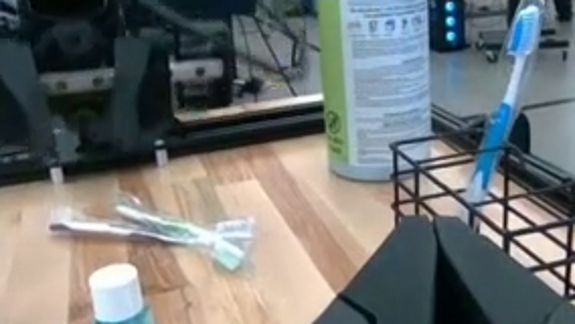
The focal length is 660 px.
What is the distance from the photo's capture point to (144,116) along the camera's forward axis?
1.313ft

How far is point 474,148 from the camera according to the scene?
27.07 inches

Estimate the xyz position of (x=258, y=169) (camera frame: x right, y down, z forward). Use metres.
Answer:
(-0.028, 0.007, 0.699)

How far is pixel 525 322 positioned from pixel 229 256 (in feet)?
1.52

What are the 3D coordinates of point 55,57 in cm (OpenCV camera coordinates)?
(-13.5, -6.2, 40.3)

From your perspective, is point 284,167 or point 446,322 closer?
point 446,322

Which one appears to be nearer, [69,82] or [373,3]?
[69,82]

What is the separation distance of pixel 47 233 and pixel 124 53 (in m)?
0.27

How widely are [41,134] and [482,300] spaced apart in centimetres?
31.4

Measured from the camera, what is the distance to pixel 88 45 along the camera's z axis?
40.8 cm

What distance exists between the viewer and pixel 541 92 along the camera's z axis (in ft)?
12.16

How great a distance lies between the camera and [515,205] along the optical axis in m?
0.56

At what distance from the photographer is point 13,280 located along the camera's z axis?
52.4 cm

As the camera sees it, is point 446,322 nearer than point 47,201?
Yes

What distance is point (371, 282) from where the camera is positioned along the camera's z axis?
7.8 centimetres

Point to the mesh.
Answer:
[517,233]

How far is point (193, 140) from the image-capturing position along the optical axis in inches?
30.02

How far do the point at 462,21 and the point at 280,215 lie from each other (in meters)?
4.42
